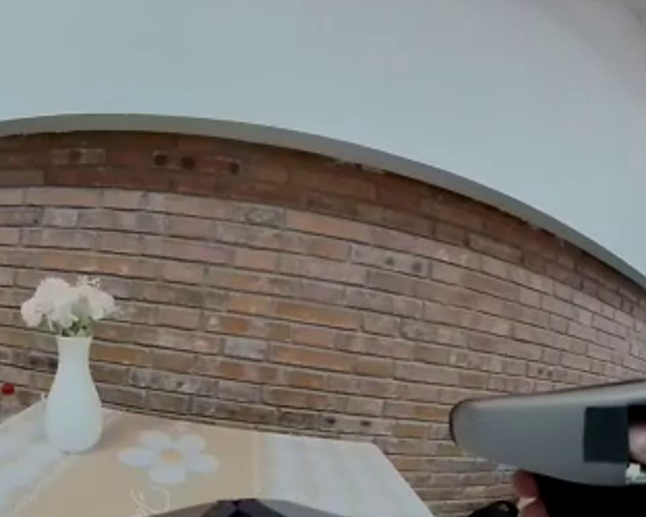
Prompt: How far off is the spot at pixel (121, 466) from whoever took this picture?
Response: 345 mm

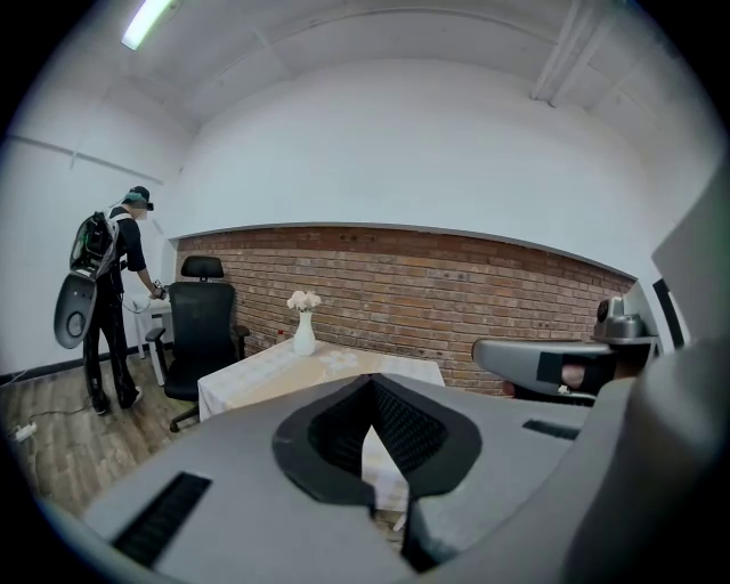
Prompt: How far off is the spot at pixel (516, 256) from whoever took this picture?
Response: 840 mm

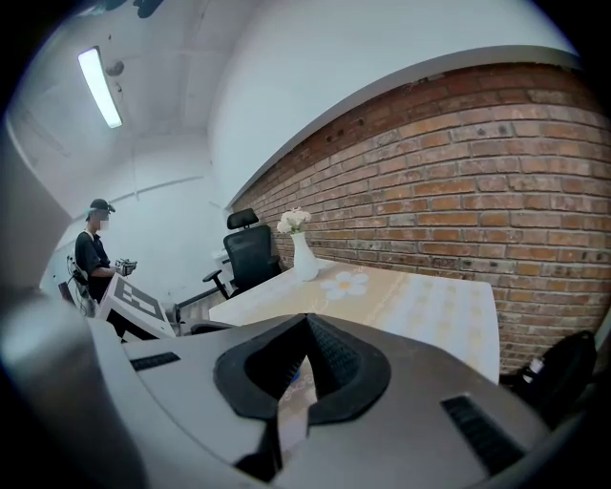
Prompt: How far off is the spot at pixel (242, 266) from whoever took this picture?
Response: 1425 mm

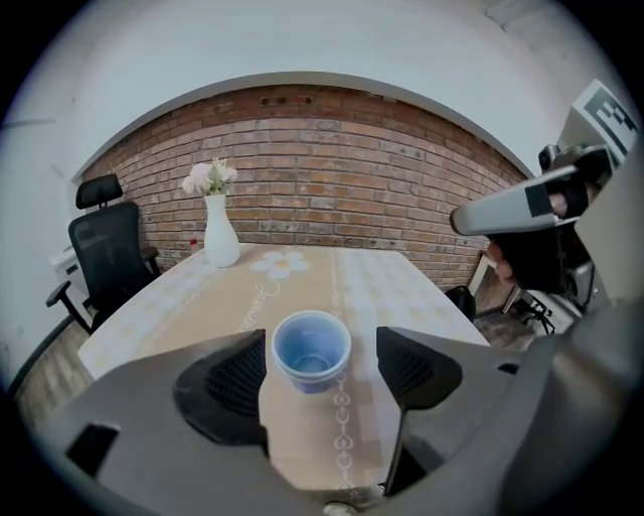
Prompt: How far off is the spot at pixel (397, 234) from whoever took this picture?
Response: 750 mm

